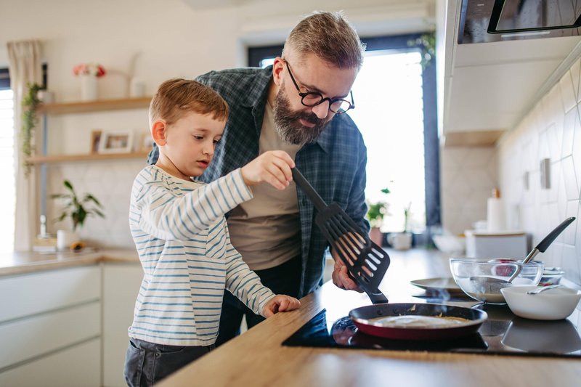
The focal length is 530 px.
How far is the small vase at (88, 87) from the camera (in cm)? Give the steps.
Edges: (89, 74), (89, 100)
Physical size ≈ 16.8 cm
Apparent size = 100 - 74 = 26 px
Depth = focal length * physical size / apparent size = 530 * 16.8 / 26 = 342.5 cm
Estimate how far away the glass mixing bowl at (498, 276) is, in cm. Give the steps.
Edges: (450, 272), (542, 273)
Physical size ≈ 18.2 cm
Apparent size = sqrt((542 - 450)^2 + (273 - 272)^2) = 92 px
Depth = focal length * physical size / apparent size = 530 * 18.2 / 92 = 104.8 cm
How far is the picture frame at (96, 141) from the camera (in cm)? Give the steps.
Edges: (97, 129), (92, 153)
Physical size ≈ 15.9 cm
Apparent size = sqrt((97 - 92)^2 + (153 - 129)^2) = 25 px
Depth = focal length * physical size / apparent size = 530 * 15.9 / 25 = 337.1 cm
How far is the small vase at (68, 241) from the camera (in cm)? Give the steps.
Edges: (56, 239), (79, 239)
Physical size ≈ 13.5 cm
Apparent size = 79 - 56 = 23 px
Depth = focal length * physical size / apparent size = 530 * 13.5 / 23 = 311.1 cm
